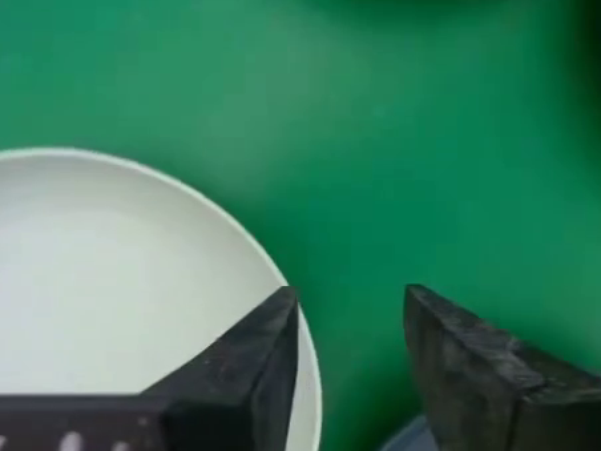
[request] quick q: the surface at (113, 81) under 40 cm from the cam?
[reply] yes
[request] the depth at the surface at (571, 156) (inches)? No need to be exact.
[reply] 8 in
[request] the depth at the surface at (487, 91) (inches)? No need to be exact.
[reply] 8 in
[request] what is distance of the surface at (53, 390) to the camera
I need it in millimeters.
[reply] 191 mm
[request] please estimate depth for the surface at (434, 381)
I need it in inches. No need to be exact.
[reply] 3 in
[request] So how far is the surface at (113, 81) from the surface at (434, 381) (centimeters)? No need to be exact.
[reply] 18 cm
